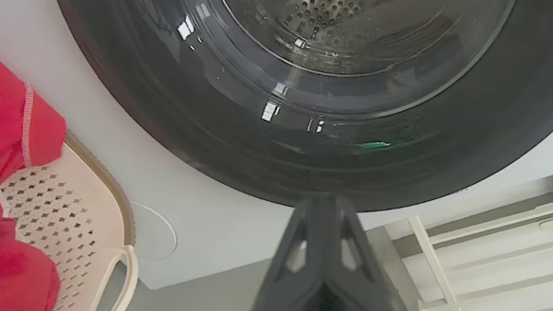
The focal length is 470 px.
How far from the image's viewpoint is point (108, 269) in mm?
529

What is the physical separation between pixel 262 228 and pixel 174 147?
0.14m

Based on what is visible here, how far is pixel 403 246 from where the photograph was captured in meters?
1.64

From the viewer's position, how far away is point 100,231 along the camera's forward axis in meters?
0.53

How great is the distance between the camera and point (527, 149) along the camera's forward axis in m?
0.41

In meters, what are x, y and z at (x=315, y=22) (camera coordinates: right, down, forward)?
(0.040, -0.133, 0.466)

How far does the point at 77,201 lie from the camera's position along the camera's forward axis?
52.7 cm

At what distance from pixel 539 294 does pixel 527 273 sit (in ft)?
0.37

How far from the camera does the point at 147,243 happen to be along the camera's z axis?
0.59 m

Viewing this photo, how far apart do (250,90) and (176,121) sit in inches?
3.17

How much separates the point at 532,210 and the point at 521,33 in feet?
4.27

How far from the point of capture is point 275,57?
18.88 inches

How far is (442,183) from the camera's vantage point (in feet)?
1.49

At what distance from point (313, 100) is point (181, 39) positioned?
0.14m

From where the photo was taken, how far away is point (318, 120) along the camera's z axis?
1.596 feet

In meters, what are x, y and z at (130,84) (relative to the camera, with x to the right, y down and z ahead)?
(-0.140, -0.068, 0.466)

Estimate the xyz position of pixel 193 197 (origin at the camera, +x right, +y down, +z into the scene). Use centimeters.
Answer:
(-9.3, 4.9, 53.9)

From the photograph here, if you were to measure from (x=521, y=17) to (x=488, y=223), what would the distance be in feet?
4.30
